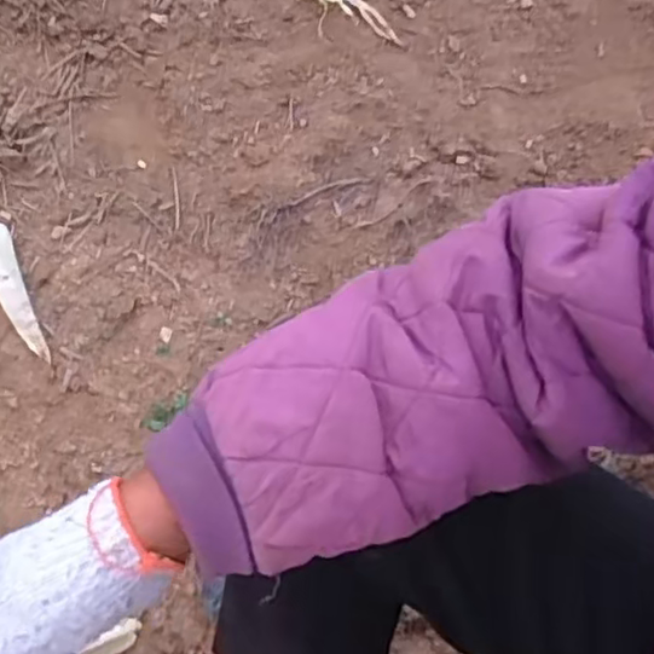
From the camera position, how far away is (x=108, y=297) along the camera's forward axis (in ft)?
2.431

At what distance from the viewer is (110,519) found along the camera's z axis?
306 mm

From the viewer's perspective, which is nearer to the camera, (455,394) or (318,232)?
(455,394)

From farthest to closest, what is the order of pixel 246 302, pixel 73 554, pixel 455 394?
pixel 246 302 > pixel 455 394 > pixel 73 554

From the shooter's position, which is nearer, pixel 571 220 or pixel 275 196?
pixel 571 220

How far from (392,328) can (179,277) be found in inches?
18.10

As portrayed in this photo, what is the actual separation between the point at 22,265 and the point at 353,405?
521 millimetres

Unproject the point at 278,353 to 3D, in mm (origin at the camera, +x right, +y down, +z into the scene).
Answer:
(-22, 11, 333)

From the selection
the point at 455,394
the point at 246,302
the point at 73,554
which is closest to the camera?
the point at 73,554

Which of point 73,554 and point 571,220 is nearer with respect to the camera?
point 73,554

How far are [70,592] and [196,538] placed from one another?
0.182 ft

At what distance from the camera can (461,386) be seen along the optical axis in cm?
32.9

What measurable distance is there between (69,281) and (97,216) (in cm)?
7.3

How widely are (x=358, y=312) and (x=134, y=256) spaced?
0.472 meters

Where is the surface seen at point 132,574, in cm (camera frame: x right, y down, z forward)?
(-7.9, 9.9, 30.4)

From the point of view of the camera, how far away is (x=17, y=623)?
28.4 centimetres

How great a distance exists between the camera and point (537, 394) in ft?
1.131

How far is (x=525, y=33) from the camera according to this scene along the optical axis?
828mm

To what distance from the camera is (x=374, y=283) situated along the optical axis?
37.6 cm

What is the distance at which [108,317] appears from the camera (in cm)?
73.1

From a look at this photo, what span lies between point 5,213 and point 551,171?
0.565 m

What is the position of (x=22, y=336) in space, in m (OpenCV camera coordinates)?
(-0.299, 0.009, 0.712)

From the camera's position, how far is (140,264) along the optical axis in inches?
29.83
